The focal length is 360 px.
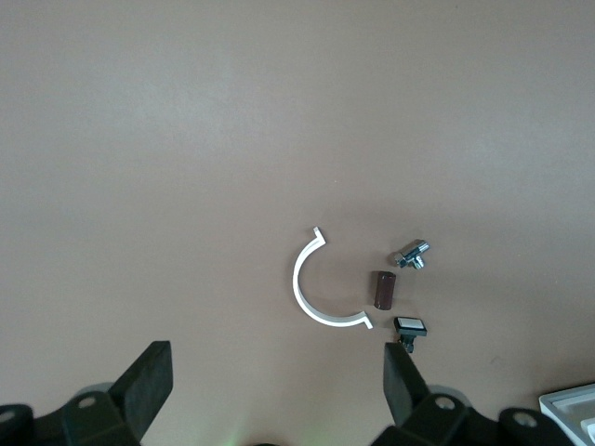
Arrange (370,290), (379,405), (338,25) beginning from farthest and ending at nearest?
(379,405)
(370,290)
(338,25)

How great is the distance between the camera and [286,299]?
25.33 inches

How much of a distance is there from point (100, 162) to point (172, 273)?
22.3 cm

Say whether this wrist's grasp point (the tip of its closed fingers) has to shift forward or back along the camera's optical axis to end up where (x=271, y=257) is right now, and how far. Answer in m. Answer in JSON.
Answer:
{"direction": "forward", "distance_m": 0.464}

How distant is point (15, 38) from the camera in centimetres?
56.5

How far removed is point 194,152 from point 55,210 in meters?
0.27

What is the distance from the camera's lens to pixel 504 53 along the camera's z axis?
1.824 feet

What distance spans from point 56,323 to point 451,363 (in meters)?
0.73

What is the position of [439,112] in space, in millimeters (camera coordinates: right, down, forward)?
(223, -183, 575)

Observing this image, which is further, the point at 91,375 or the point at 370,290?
the point at 91,375

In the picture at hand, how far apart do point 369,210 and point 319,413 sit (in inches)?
15.88

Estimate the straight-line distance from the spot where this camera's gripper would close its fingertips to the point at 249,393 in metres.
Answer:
0.58

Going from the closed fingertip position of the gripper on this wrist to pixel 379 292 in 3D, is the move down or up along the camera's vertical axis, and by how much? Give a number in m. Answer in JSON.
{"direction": "down", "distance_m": 0.049}

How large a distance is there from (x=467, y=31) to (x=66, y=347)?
0.88m

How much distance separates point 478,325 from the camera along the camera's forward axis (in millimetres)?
646

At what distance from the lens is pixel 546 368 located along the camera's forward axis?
2.166ft

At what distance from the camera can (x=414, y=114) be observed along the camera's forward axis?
22.71 inches

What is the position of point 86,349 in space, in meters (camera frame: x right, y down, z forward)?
(-0.401, 0.231, 0.671)

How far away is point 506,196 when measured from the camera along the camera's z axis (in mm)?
599

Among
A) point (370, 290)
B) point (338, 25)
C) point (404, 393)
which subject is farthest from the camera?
point (370, 290)

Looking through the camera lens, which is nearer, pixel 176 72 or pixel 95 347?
pixel 176 72

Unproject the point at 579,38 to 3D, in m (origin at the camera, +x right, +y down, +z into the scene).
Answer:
(0.428, -0.289, 0.549)

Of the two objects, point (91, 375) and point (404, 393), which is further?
point (91, 375)

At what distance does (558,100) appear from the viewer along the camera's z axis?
1.862ft

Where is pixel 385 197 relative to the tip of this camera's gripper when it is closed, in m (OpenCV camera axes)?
(0.152, -0.112, 0.439)

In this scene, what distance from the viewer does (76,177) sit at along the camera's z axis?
607 mm

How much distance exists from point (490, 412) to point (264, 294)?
487 millimetres
